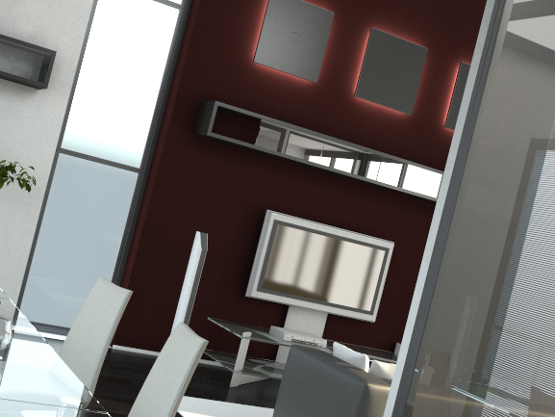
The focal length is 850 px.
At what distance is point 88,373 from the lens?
144 inches

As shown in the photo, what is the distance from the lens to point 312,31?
25.8 ft

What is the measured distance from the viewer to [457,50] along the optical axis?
28.6ft

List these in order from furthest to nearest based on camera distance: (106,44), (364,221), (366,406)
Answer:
(364,221) → (106,44) → (366,406)

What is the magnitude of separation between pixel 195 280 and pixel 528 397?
4.63 metres

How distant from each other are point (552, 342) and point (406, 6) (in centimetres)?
607

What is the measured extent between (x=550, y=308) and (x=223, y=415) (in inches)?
140

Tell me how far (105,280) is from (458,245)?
162 cm

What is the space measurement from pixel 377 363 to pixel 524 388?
93.0 inches

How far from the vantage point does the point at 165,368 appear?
3012 millimetres

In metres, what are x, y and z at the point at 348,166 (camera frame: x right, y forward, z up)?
(0.65, 7.91, 0.39)

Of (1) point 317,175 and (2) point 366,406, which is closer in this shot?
(2) point 366,406

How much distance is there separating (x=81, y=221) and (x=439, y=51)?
12.9ft

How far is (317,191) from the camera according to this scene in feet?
26.7

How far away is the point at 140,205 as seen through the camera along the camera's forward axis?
297 inches

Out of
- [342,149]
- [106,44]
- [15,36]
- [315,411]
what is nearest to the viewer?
[315,411]

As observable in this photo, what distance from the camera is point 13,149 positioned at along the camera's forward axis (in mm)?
6803

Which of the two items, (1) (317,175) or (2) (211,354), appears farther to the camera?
(1) (317,175)

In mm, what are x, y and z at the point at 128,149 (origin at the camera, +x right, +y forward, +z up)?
(-1315, 7461, 517)

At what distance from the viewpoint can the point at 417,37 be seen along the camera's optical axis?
847 centimetres

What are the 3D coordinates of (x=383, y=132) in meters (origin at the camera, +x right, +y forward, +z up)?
(1.03, 8.40, 0.74)

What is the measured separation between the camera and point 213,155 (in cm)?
760

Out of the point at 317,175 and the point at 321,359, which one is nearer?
the point at 321,359
